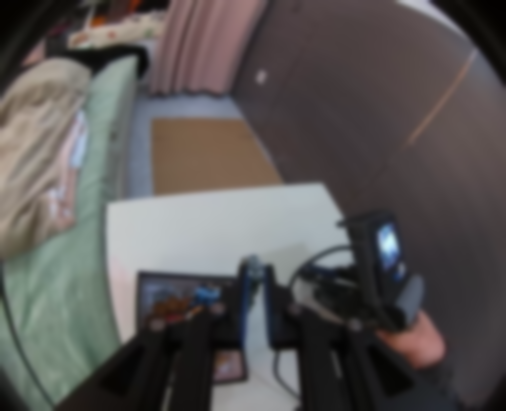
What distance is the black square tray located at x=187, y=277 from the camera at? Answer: The black square tray located at x=187, y=277 sits about 186 mm away.
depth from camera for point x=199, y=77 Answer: Around 1201 mm.
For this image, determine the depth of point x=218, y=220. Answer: Somewhere near 298 mm.
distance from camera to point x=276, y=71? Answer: It's about 952 mm away.
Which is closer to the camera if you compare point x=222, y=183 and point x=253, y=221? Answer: The closer one is point x=253, y=221.
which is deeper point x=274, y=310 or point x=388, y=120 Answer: That's point x=388, y=120.
